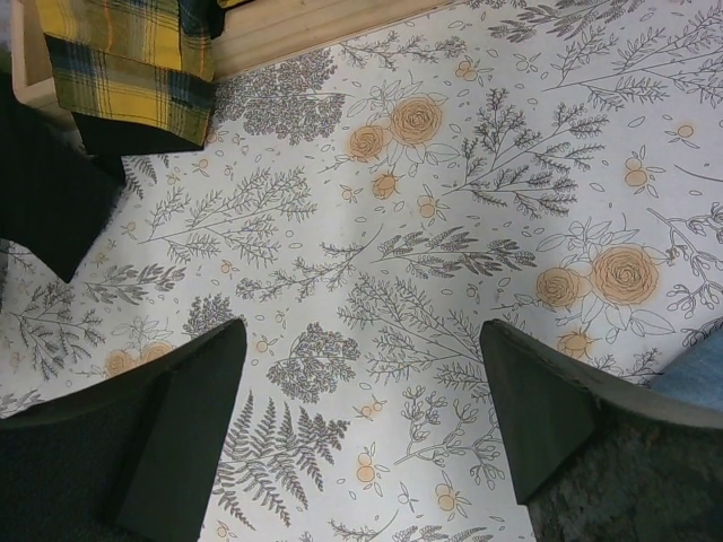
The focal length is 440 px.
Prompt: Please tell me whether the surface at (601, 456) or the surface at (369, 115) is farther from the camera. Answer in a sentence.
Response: Of the surface at (601, 456) and the surface at (369, 115), the one with the larger depth is the surface at (369, 115).

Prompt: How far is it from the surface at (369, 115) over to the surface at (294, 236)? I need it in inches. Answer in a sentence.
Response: The surface at (294, 236) lies at a distance from the surface at (369, 115) of about 4.4 inches.

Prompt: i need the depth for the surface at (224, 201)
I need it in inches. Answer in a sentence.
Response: The estimated depth of the surface at (224, 201) from the camera is 14.6 inches.

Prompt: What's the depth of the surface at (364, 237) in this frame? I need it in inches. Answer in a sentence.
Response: The distance between the lens and the surface at (364, 237) is 13.2 inches.

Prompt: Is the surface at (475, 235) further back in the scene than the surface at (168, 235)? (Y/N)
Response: N.

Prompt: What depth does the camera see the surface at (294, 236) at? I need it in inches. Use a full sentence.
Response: The camera's distance to the surface at (294, 236) comes out to 13.8 inches.

